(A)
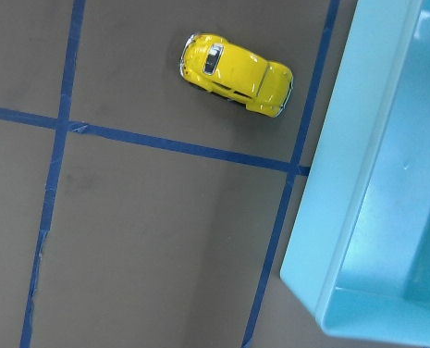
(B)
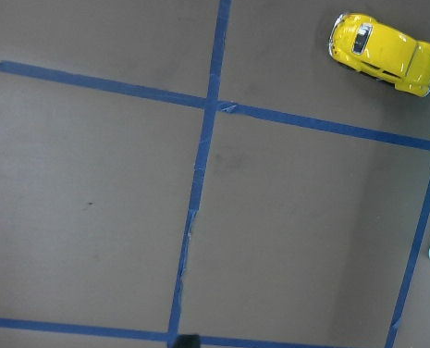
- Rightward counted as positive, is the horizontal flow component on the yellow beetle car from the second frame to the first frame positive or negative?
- negative
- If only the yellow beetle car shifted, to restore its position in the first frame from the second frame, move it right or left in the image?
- left
